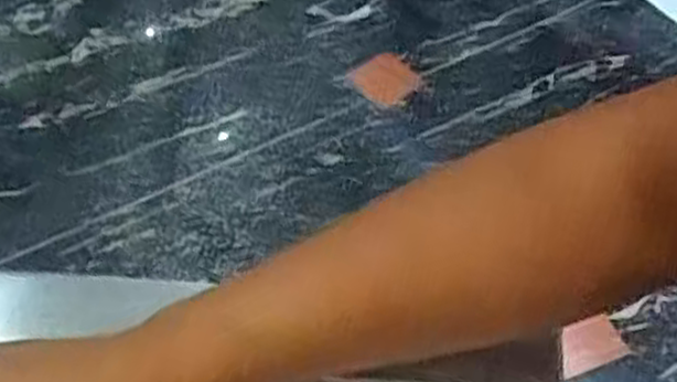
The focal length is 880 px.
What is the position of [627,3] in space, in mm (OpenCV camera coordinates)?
(337, -218, 999)

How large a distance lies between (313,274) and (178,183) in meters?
0.53

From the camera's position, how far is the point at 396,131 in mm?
907

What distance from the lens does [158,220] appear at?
0.86m

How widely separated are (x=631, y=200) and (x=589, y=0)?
724 mm

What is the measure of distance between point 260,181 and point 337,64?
0.18 metres

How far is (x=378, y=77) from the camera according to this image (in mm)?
939

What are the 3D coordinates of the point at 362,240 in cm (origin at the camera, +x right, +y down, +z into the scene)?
(1.0, 2.1, 36.8)

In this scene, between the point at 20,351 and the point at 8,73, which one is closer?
the point at 20,351

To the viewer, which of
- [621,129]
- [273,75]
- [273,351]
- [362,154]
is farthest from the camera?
[273,75]

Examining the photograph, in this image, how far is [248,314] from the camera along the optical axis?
38.3cm

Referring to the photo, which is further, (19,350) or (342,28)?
(342,28)

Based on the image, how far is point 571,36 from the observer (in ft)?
3.19

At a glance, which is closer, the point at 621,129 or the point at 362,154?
the point at 621,129

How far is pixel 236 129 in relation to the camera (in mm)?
923

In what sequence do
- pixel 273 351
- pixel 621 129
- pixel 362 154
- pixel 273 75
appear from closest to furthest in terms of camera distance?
pixel 621 129 → pixel 273 351 → pixel 362 154 → pixel 273 75

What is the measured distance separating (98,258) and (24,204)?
108 mm

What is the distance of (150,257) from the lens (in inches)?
32.63

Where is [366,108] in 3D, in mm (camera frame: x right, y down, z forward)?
(30, -87, 927)

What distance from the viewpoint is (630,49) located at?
0.95 m

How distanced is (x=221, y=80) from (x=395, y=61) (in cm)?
19.4

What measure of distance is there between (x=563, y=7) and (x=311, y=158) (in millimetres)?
357

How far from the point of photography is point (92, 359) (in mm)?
388
